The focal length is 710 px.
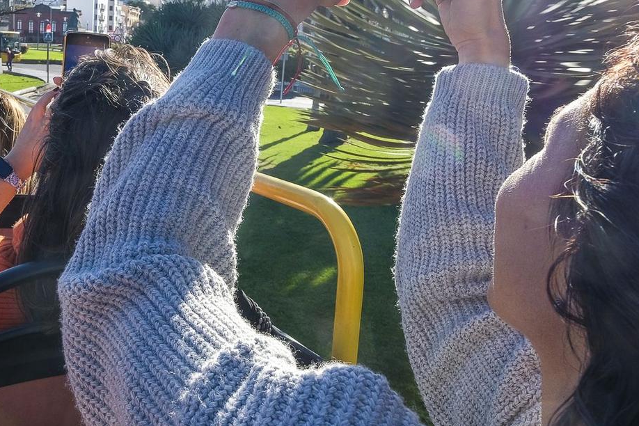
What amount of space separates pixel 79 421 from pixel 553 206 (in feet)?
3.44

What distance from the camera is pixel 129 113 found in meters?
1.80

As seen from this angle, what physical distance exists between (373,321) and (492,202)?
3693mm

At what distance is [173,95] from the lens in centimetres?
96

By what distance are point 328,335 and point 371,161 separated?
1.30 m

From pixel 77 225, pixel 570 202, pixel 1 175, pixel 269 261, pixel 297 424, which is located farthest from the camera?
pixel 269 261

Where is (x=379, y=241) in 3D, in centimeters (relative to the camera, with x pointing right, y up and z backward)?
(49, -24, -658)

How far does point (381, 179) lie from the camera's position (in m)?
3.99

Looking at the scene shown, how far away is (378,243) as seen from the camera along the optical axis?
6.54 meters

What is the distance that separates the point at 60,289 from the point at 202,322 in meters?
0.20

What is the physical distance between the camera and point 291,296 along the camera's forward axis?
5.30 meters

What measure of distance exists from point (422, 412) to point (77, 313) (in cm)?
341

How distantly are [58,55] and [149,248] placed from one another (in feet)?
195

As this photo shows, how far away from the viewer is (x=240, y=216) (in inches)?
42.0

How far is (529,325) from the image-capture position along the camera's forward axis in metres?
0.99

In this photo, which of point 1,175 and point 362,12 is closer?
point 1,175

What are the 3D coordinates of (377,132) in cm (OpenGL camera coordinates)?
(27, 40, -360)

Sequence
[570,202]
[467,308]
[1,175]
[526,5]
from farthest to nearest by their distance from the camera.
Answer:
[526,5] → [1,175] → [467,308] → [570,202]

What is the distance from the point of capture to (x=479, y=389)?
1.29 m

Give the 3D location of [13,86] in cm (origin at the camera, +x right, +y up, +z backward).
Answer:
(-1052, 433, -2294)

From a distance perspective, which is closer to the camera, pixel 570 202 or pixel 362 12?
pixel 570 202

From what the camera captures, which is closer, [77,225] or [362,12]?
[77,225]

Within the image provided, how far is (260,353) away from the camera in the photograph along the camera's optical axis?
0.81 metres
